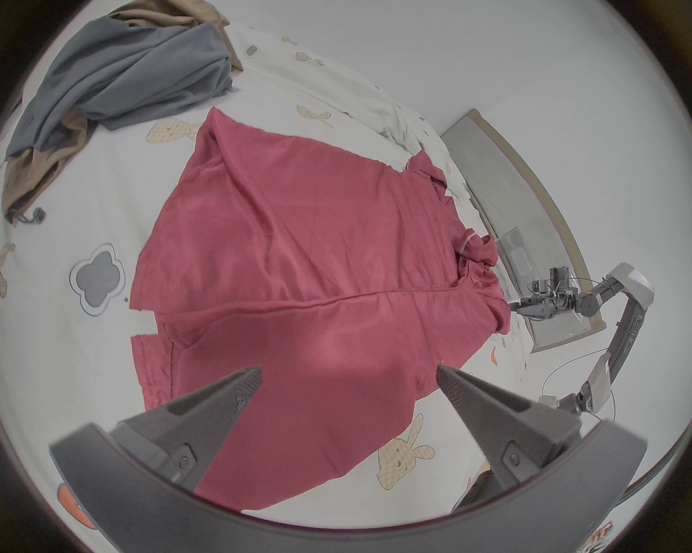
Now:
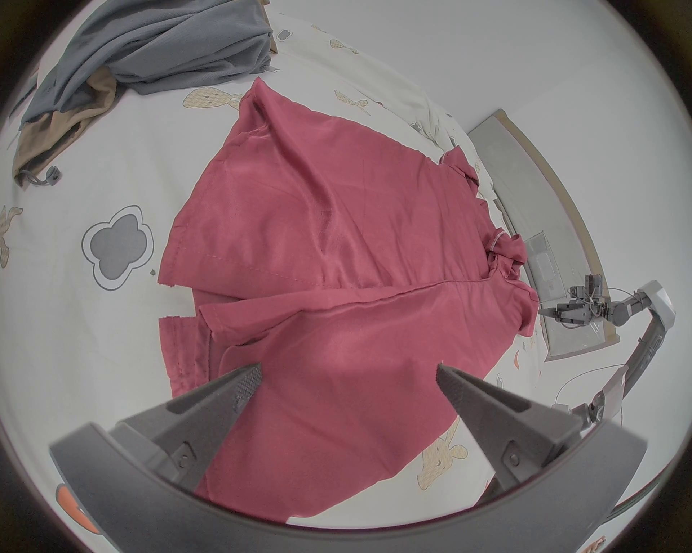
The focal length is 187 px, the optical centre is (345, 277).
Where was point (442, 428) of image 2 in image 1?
[398, 430]
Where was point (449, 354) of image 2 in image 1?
[405, 360]
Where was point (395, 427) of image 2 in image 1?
[340, 430]
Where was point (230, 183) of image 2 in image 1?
[184, 218]
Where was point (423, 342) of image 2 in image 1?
[369, 350]
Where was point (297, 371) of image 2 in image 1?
hidden
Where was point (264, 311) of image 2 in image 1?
[211, 328]
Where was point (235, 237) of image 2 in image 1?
[187, 267]
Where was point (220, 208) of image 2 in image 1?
[175, 242]
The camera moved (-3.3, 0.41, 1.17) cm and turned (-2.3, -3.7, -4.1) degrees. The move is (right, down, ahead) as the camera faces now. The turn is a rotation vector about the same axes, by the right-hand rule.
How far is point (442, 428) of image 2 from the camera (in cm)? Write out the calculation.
Same point in image 1: (398, 430)
Lens distortion: too large to triangulate
Depth ≈ 9.9 cm
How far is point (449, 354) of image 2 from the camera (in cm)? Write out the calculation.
Same point in image 1: (405, 360)
Lens distortion: too large to triangulate
Depth ≈ 13.1 cm
